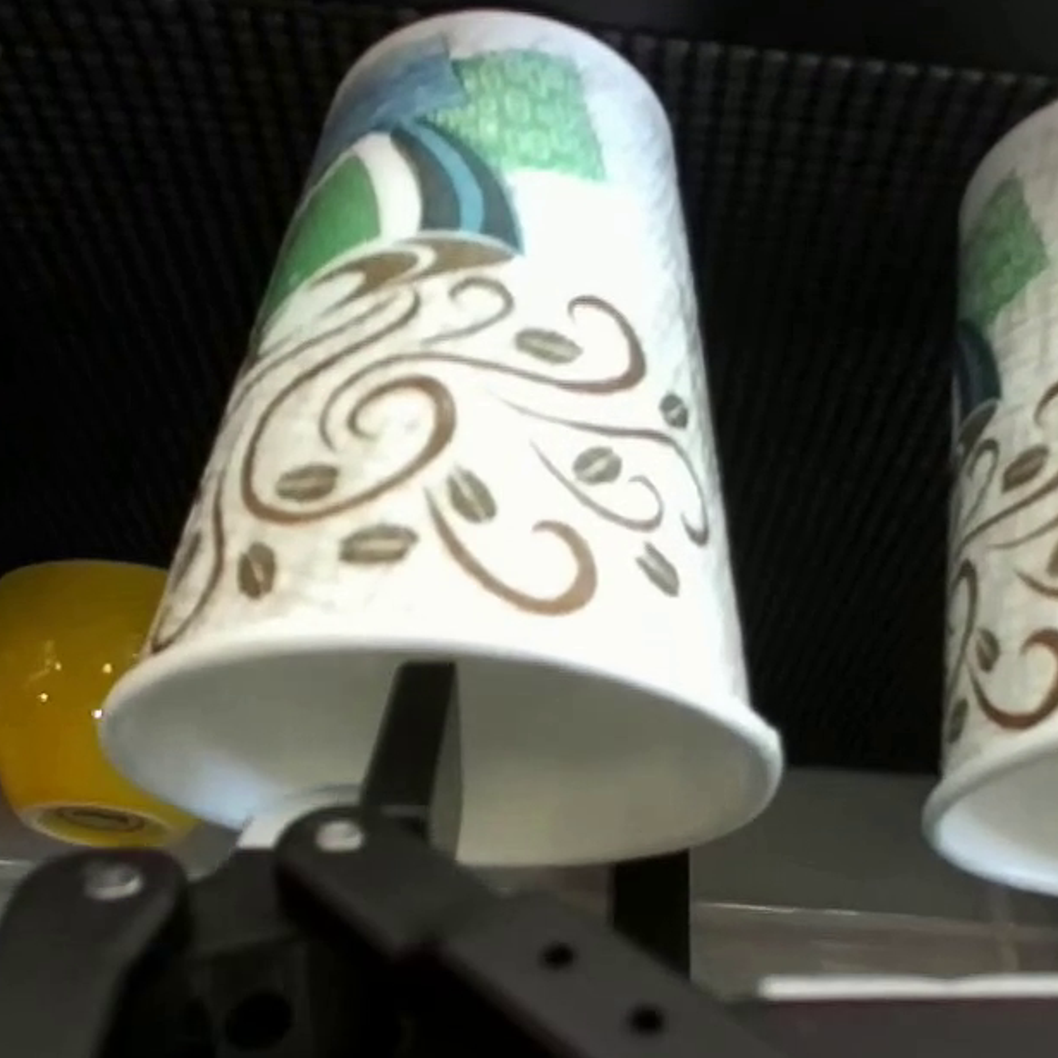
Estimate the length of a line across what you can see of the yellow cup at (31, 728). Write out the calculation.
Actual span ≈ 7.4 cm
Opposite edges: (11, 572), (46, 833)
Span in the image = √((46 - 11)² + (833 - 572)²) = 263 px
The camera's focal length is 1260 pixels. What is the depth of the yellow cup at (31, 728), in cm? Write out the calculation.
Depth = focal length · actual span / span in the image = 1260 · 7.4 / 263 = 35.5 cm
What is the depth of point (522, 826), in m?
0.189
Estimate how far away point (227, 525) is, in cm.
14.6
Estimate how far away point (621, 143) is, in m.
0.184
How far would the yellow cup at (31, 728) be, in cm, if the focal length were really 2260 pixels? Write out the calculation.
Depth = focal length · actual span / span in the image = 2260 · 7.4 / 263 = 63.6 cm
